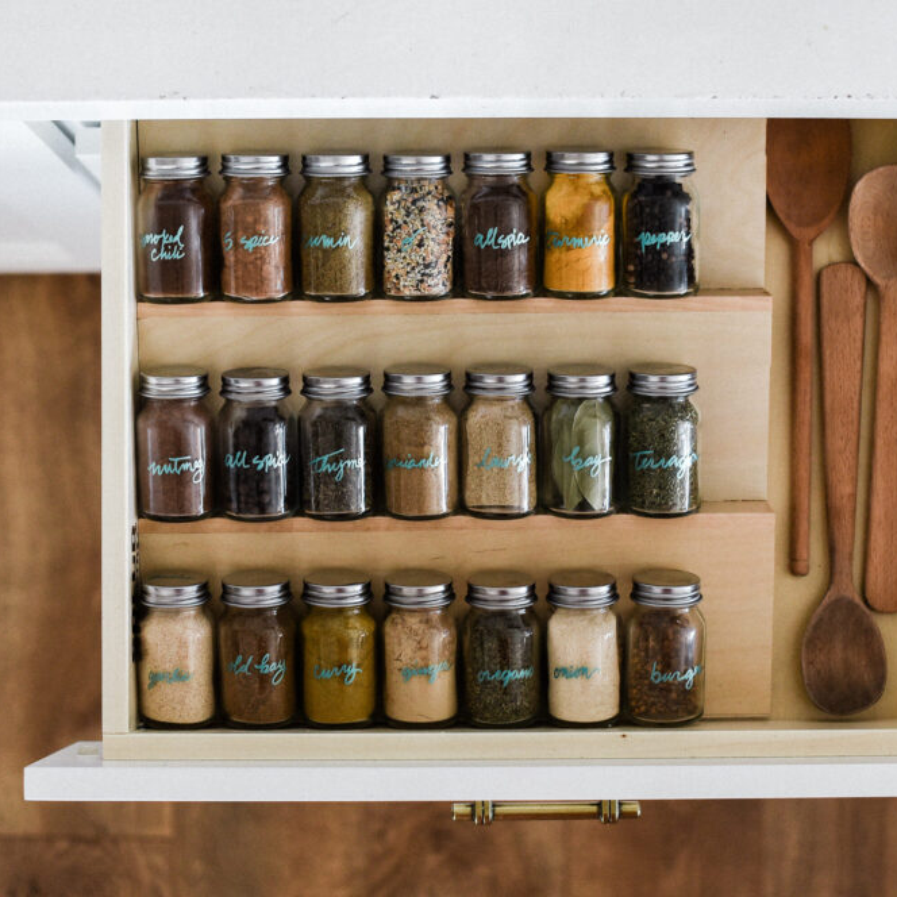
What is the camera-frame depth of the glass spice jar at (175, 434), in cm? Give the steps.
Edges: (175, 365), (175, 520)
Physical size across the view ≈ 14.8 cm
Size in the image = 520 − 365 = 155 px
Focal length ≈ 1080 px
Depth = focal length × physical size / size in the image = 1080 × 14.8 / 155 = 103.1 cm
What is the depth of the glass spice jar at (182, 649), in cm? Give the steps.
Edges: (174, 573), (178, 725)
Physical size across the view ≈ 14.5 cm
Size in the image = √((178 − 174)² + (725 − 573)²) = 152 px
Depth = focal length × physical size / size in the image = 1080 × 14.5 / 152 = 103.0 cm
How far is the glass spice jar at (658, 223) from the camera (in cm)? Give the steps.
Edges: (658, 150), (658, 297)
Physical size across the view ≈ 14.1 cm
Size in the image = 297 − 150 = 147 px
Depth = focal length × physical size / size in the image = 1080 × 14.1 / 147 = 103.6 cm
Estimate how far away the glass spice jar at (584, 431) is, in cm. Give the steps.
Edges: (581, 364), (578, 517)
Physical size across the view ≈ 14.6 cm
Size in the image = √((581 − 578)² + (517 − 364)²) = 153 px
Depth = focal length × physical size / size in the image = 1080 × 14.6 / 153 = 103.1 cm
